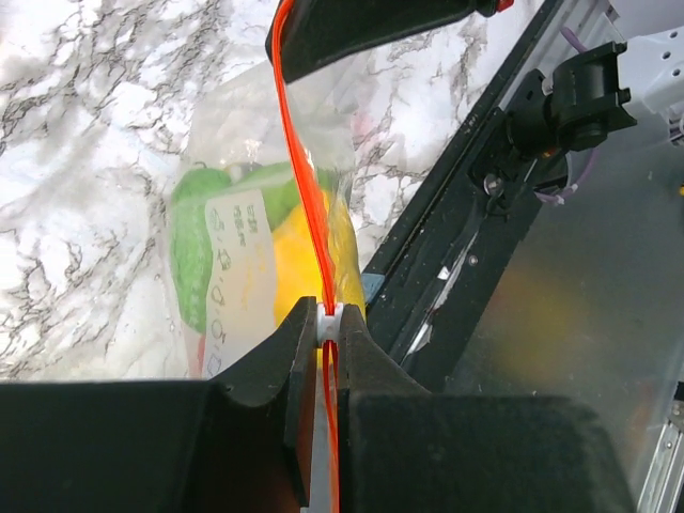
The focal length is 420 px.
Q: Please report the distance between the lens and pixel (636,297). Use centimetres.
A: About 61.7 centimetres.
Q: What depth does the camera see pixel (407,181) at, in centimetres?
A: It's roughly 46.4 centimetres from the lens.
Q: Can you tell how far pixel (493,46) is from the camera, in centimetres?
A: 53.5 centimetres.
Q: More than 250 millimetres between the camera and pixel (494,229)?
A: yes
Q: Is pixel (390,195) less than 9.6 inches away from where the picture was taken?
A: no
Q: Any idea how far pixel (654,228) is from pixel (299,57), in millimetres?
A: That's roughly 702 millimetres.
